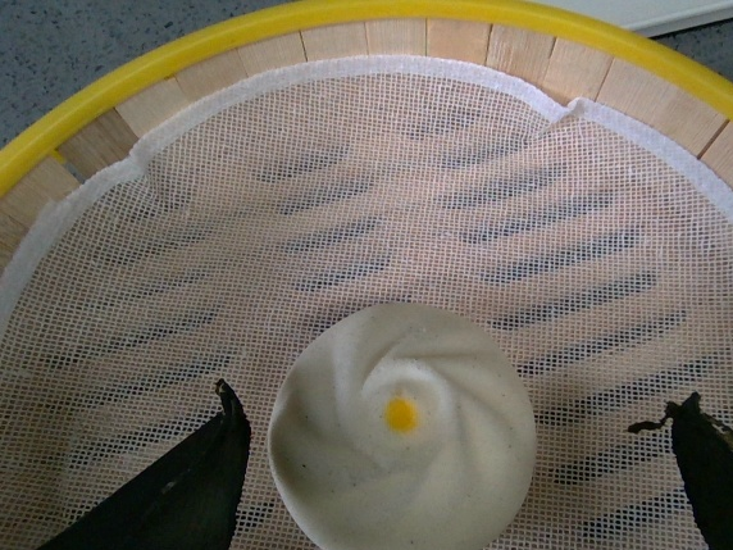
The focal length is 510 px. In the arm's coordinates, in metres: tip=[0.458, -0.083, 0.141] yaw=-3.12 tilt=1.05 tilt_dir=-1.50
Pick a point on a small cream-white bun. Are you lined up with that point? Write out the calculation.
Small cream-white bun: pixel (403, 430)
Spot straight below the gripper: (454, 422)
Error right in the image ≈ -0.009 m
Error up in the image ≈ -0.006 m
Image right, in the arm's axes = (cos(yaw), sin(yaw)) = (cos(-3.12), sin(-3.12)) = (-1.000, -0.022)
Image up, in the arm's axes = (-sin(yaw), cos(yaw)) = (0.022, -1.000)
Move = error right * image right + error up * image up = -0.009 * (-1.000, -0.022) + (-0.006) * (0.022, -1.000) = (0.009, 0.006) m
Target = tip + move = (0.458, -0.083) + (0.009, 0.006) = (0.467, -0.077) m
Length of the move = sqrt(0.009^2 + 0.006^2) = 0.011 m
Lined up (within 0.02 m)? 0.011 < 0.02, so yes
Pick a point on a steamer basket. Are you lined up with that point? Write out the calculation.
Steamer basket: pixel (573, 57)
Spot straight below the gripper: (454, 422)
Error right in the image ≈ 0.033 m
Error up in the image ≈ 0.090 m
Image right, in the arm's axes = (cos(yaw), sin(yaw)) = (cos(-3.12), sin(-3.12)) = (-1.000, -0.022)
Image up, in the arm's axes = (-sin(yaw), cos(yaw)) = (0.022, -1.000)
Move = error right * image right + error up * image up = 0.033 * (-1.000, -0.022) + 0.090 * (0.022, -1.000) = (-0.031, -0.091) m
Target = tip + move = (0.458, -0.083) + (-0.031, -0.091) = (0.427, -0.174) m
Length of the move = sqrt((-0.031)^2 + (-0.091)^2) = 0.096 m
Lined up (within 0.02 m)? 0.096 >= 0.02, so no
